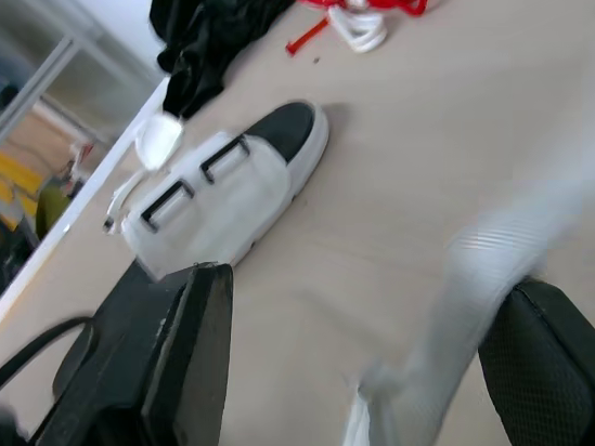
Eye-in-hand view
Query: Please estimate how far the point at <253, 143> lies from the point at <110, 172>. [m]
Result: 0.549 meters
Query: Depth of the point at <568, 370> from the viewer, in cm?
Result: 6.1 centimeters
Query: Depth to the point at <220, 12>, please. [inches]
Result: 21.0 inches
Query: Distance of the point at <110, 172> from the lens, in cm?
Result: 73.1 centimeters
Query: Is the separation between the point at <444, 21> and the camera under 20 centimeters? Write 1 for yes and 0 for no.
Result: 0
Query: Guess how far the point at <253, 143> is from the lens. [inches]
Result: 10.5 inches
